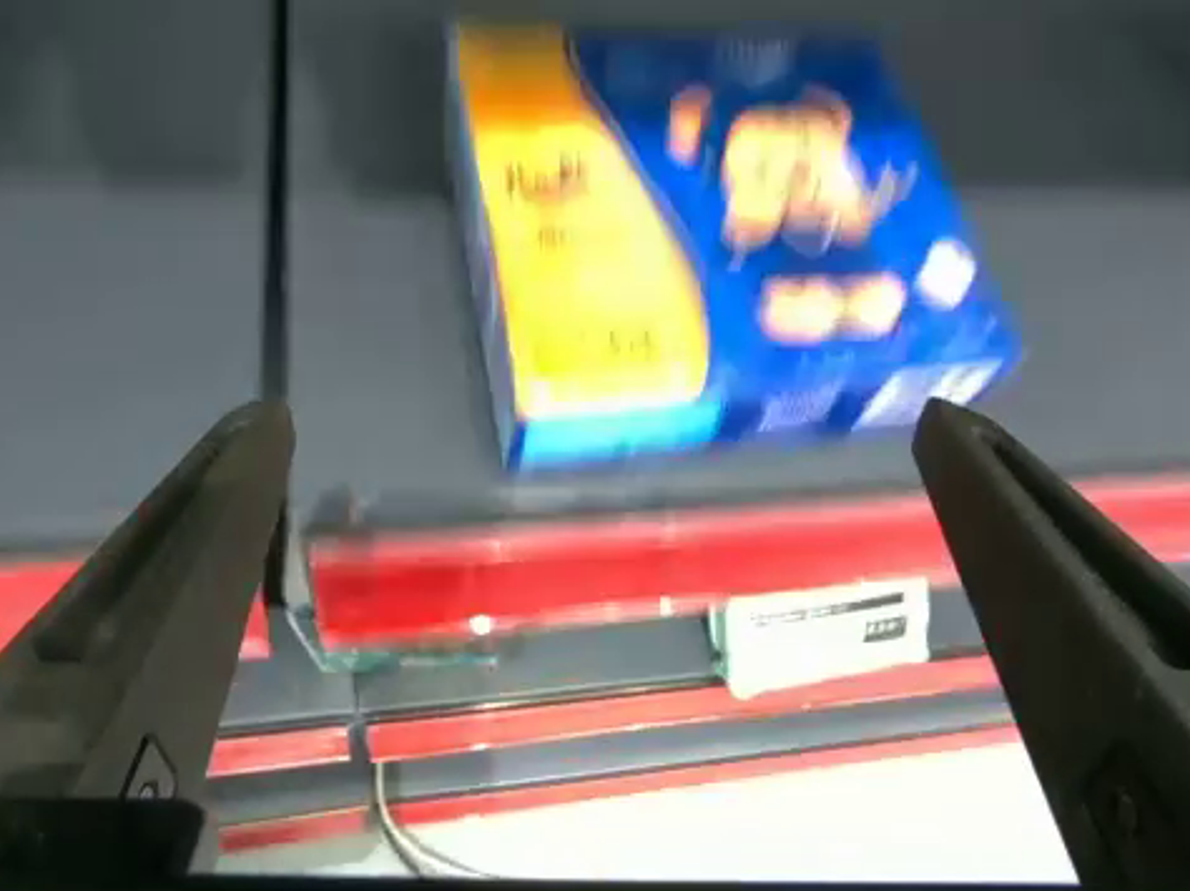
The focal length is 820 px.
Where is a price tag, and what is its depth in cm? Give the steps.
Pixel: (819, 636)
Edge pixels: (713, 652), (929, 621)
Size in the image = √((929 − 713)² + (652 − 621)²) = 218 px
Physical size ≈ 18.3 cm
Distance = focal length × physical size ÷ size in the image = 820 × 18.3 ÷ 218 = 68.8 cm
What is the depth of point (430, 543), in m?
0.255
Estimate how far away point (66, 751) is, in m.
0.066
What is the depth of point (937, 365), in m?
0.249
